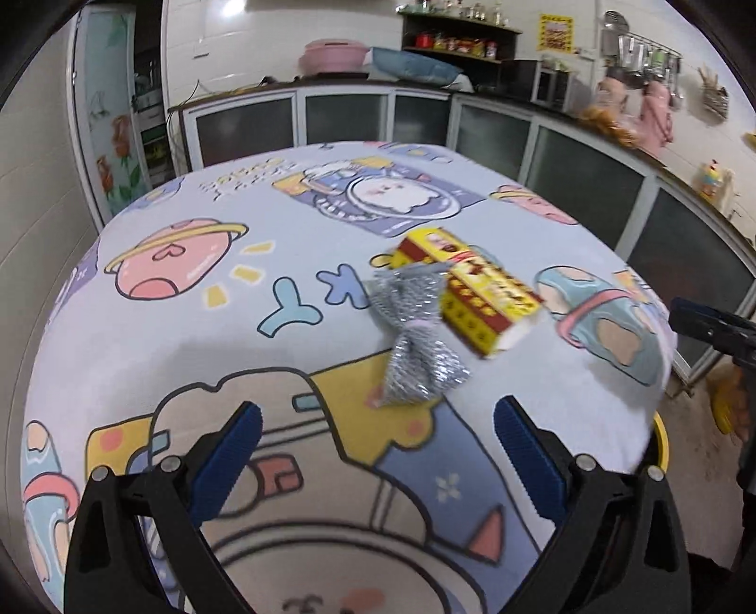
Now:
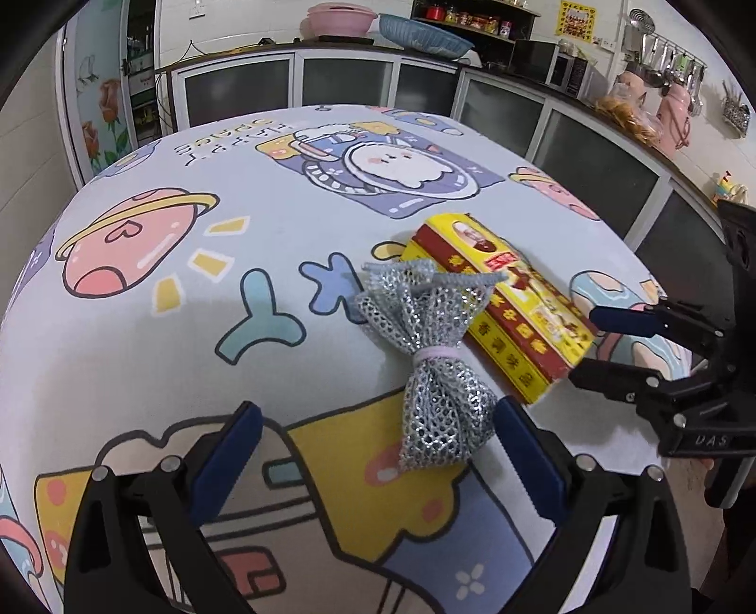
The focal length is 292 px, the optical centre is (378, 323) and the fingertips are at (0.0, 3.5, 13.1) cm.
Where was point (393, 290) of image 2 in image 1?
[385, 286]
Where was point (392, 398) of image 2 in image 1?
[386, 354]
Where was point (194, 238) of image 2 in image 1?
[232, 257]
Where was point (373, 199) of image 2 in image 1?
[372, 223]
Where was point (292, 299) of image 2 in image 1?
[312, 296]
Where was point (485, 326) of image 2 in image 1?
[450, 303]
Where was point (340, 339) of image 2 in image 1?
[348, 319]
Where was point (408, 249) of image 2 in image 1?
[396, 257]
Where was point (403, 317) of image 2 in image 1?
[393, 304]
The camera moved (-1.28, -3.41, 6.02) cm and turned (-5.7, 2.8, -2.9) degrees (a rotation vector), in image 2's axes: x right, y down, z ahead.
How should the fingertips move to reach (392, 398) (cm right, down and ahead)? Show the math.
Match in image 1: (386, 354)
Lens distortion: small
Corrected for the turn = (386, 354) rotated by (5.7, -2.8, 2.9) degrees = (371, 325)
Disparity in y = 325 − 398 = -73 px
Pixels from centre = 325 − 323 = 2 px
Depth = (focal length × move down − pixels from centre × move ahead) / disparity = (292 × (-3.41) − 2 × 6.02) / (-73) = (-995.72 − 12.04) / (-73) = -1007.76 / (-73) = 13.8 cm
Right of the camera ≈ 0.7 cm
Down from the camera ≈ 3.7 cm
Offset = (right, down, depth) − fingertips = (0.7, 3.7, 13.8) − (0.0, 3.5, 13.1) = (0.7, 0.2, 0.7) cm
Between the fingers? maybe
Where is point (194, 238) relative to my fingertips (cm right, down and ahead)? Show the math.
Match in image 1: (232, 257)
Lens distortion: too large to triangulate
Depth ≈ 18.5 cm
Right of the camera ≈ -14.1 cm
Down from the camera ≈ -6.5 cm
Offset = (right, down, depth) − fingertips = (-14.1, -6.5, 18.5) − (0.0, 3.5, 13.1) = (-14.1, -10.0, 5.4) cm
Between the fingers? no
